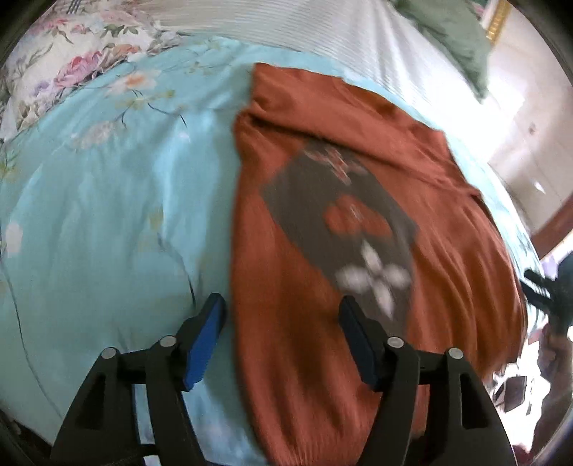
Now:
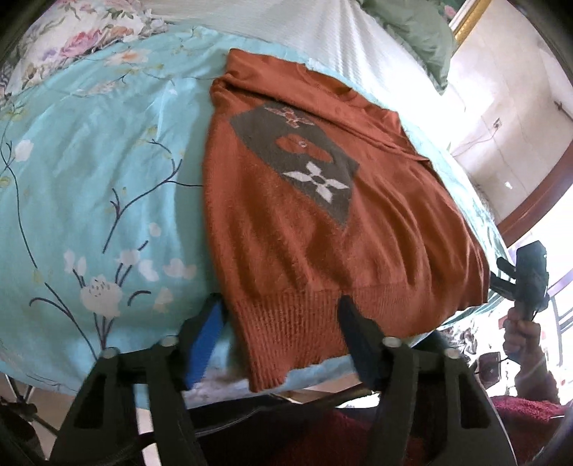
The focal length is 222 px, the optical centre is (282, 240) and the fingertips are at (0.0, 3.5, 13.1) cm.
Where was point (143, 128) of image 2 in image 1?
[145, 215]
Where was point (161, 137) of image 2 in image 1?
[170, 230]
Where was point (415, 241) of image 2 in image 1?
[469, 327]
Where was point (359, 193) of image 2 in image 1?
[419, 276]
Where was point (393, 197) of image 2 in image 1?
[451, 266]
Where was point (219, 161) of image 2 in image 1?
[252, 275]
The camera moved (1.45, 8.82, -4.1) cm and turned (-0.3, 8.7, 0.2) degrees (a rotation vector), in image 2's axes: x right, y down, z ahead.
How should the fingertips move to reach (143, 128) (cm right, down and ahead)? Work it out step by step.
Same point in image 1: (145, 215)
Lens distortion: too large to triangulate
Depth: about 16.0 cm
Right of the camera: about -13.1 cm
Down from the camera: about -10.5 cm
Offset = (right, down, depth) - fingertips = (-13.1, -10.5, 16.0) - (0.0, 3.5, 13.1) = (-13.1, -14.0, 2.9) cm
Would closing now pinch that exact spot? no
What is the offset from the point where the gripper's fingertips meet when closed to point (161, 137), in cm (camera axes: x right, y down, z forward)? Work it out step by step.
Same point in image 1: (170, 230)
Lens distortion: too large to triangulate
Depth: about 16.4 cm
Right of the camera: about -11.0 cm
Down from the camera: about -9.3 cm
Offset = (right, down, depth) - fingertips = (-11.0, -9.3, 16.4) - (0.0, 3.5, 13.1) = (-11.0, -12.8, 3.3) cm
Would closing now pinch that exact spot? no
